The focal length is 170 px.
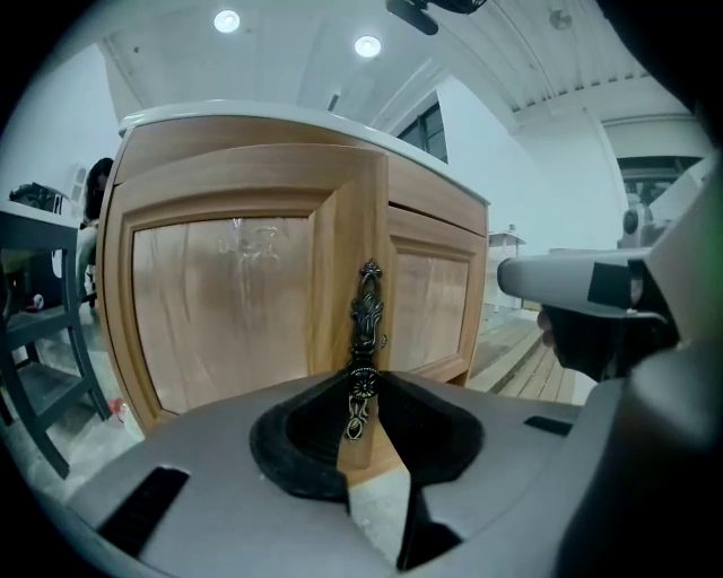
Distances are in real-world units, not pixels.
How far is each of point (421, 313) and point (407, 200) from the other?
0.515ft

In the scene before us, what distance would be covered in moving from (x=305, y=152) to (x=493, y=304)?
2389mm

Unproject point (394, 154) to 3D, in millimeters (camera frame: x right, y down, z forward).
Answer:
(41, -167, 183)

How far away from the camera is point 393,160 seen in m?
0.18

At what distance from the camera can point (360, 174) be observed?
0.11 meters

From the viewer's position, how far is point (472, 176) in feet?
6.74

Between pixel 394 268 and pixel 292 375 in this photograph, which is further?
pixel 394 268

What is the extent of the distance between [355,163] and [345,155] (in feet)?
0.03

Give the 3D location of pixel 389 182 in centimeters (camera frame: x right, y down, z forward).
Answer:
(3.2, -12.3, 18.5)

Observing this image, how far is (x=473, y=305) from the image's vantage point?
296 millimetres

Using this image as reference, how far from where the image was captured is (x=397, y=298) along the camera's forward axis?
214 millimetres

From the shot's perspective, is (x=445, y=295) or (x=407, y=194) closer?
(x=407, y=194)

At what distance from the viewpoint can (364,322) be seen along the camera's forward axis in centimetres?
10.0

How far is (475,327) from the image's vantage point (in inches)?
12.13

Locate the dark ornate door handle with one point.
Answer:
(369,308)

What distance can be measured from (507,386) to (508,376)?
5.2 cm

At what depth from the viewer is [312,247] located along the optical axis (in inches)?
4.55

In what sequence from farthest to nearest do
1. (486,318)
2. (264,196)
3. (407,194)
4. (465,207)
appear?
1. (486,318)
2. (465,207)
3. (407,194)
4. (264,196)
